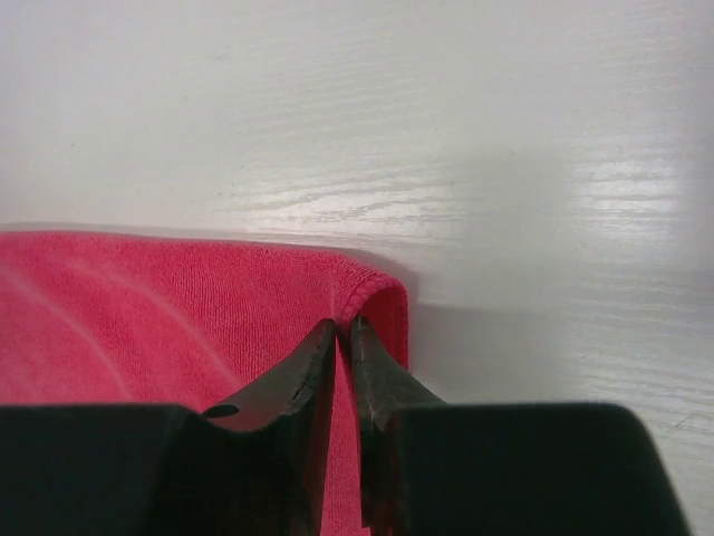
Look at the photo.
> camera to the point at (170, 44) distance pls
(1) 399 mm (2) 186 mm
2
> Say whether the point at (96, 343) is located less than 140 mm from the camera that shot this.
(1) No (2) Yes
1
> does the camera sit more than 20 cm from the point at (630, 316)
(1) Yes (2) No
2
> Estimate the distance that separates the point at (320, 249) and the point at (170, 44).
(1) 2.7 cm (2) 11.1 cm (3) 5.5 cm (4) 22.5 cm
2
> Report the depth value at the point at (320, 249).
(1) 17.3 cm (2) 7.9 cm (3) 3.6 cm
1
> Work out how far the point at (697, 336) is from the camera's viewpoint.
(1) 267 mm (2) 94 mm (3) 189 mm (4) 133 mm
4
